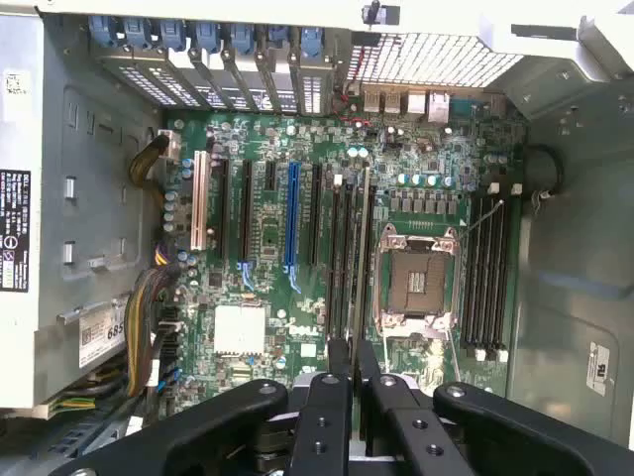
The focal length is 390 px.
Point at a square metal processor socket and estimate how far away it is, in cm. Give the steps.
Position in the image: (417, 287)
Endpoints: (416, 313), (419, 252)
Size in pixels = √((419 - 416)² + (313 - 252)²) = 61 px
Actual size ≈ 5.5 cm
Depth = focal length · actual size / size in pixels = 390 · 5.5 / 61 = 35.2 cm
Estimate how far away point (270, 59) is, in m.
0.249
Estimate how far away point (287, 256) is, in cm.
34.2
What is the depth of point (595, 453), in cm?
7.5
